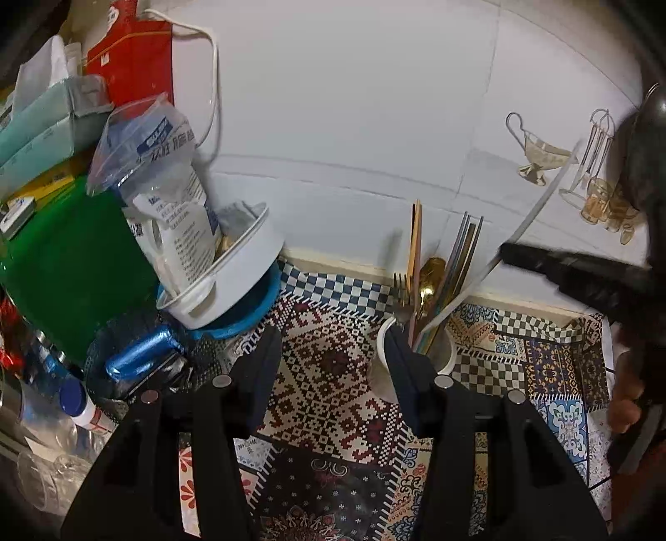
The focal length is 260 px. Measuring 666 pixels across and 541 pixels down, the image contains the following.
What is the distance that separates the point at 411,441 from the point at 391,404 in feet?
0.192

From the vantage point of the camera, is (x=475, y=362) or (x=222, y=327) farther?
(x=475, y=362)

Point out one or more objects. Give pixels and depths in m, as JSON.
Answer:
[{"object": "cup", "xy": [442, 357], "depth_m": 0.258}]

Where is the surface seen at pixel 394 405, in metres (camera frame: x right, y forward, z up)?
(0.079, 0.291, -0.178)

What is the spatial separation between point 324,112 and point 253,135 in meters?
0.104

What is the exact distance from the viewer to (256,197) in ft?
1.212

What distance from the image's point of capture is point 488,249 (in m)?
0.341

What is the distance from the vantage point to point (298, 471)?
220 millimetres

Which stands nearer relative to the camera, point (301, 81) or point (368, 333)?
point (301, 81)

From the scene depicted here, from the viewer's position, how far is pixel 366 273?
408 millimetres

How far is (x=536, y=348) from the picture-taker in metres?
0.351

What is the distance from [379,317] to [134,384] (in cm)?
36.0

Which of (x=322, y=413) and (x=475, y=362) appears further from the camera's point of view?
(x=475, y=362)

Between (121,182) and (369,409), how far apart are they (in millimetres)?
369

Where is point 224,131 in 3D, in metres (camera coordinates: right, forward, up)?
(-0.155, 0.302, 0.194)

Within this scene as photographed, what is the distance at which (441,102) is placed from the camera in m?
0.227

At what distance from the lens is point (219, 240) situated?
0.332 m

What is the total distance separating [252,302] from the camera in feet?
1.090
